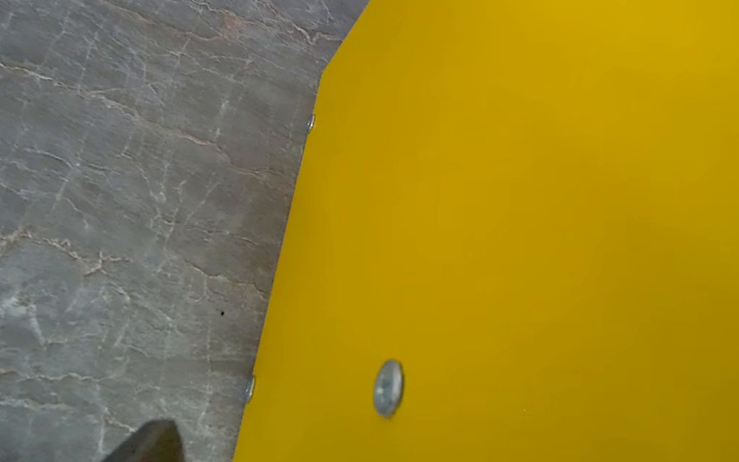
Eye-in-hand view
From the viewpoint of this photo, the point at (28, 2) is 229 millimeters away.
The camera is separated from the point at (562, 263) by 74 millimeters.
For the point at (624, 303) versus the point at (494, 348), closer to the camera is the point at (624, 303).
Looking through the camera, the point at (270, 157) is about 262 millimeters away.
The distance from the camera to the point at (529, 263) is 81 millimeters.
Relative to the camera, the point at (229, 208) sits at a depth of 247 millimeters.
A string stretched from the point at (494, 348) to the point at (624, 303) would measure 26 millimeters.
